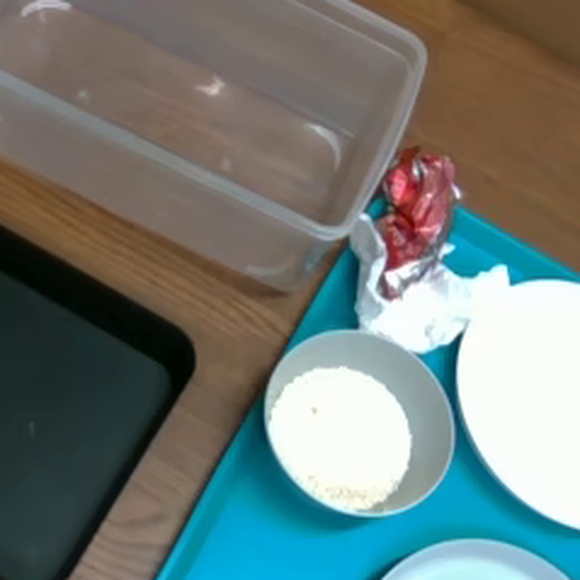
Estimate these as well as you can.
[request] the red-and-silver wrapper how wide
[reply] 47mm
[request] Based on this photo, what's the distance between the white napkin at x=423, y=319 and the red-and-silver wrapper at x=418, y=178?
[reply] 102mm
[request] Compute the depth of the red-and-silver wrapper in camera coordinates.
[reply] 554mm
